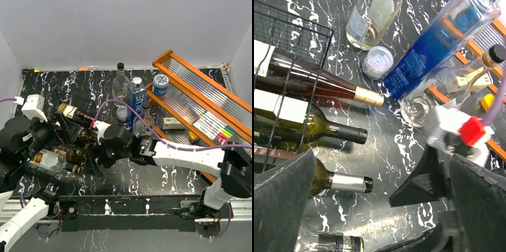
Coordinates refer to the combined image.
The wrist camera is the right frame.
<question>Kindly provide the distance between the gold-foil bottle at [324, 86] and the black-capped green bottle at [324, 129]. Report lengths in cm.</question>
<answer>8.3 cm</answer>
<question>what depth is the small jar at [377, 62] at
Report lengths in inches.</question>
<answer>19.5 in</answer>
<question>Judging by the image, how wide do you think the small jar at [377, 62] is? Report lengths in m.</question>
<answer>0.075 m</answer>
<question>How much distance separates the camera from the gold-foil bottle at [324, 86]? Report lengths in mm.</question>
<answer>420 mm</answer>
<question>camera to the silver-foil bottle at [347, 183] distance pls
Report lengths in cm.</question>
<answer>37.8 cm</answer>
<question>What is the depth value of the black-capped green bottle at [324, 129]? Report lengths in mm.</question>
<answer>393 mm</answer>
